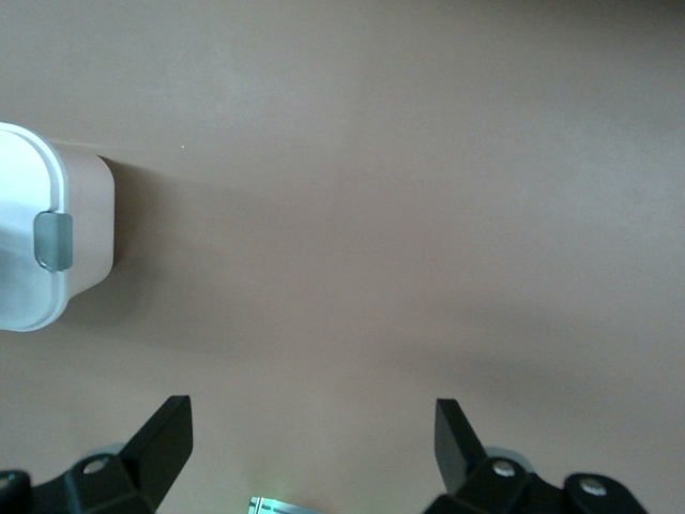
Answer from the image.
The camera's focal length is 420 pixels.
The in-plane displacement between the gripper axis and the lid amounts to 0.318 m left and 0.087 m up.
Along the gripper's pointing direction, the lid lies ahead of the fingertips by 0.289 m.
